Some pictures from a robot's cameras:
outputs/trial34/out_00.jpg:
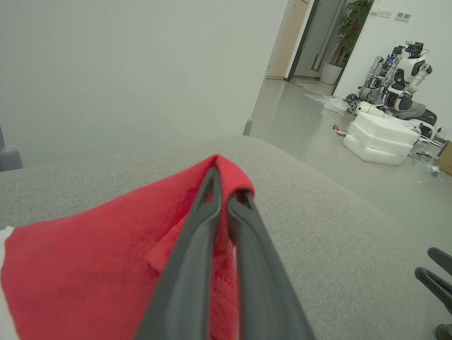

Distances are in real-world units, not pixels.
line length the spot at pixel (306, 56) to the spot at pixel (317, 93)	110.2 centimetres
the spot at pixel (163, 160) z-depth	41.1 centimetres
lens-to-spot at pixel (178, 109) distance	82.7 centimetres
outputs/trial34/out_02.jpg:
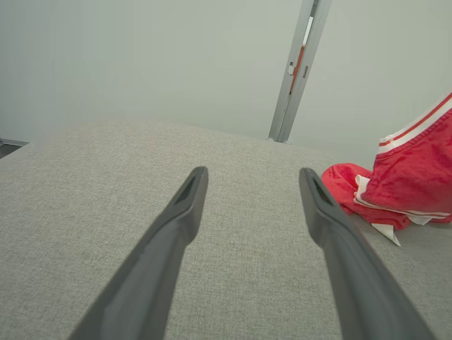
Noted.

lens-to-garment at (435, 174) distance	20.8 centimetres
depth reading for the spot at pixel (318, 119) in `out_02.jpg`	76.9 centimetres
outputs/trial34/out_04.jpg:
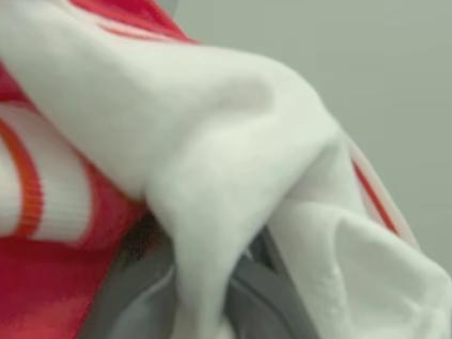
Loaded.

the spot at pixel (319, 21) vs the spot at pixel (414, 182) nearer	the spot at pixel (319, 21)
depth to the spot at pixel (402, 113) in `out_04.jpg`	82.4 centimetres
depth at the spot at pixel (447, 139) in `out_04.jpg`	88.7 centimetres
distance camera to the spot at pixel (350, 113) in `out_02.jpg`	74.8 centimetres
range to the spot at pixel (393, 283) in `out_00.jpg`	32.5 centimetres
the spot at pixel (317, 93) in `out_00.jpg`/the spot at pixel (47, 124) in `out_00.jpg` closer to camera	the spot at pixel (47, 124) in `out_00.jpg`
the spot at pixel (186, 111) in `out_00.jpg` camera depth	85.5 centimetres
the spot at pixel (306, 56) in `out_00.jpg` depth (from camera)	438.8 centimetres
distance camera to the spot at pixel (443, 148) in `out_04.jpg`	89.0 centimetres
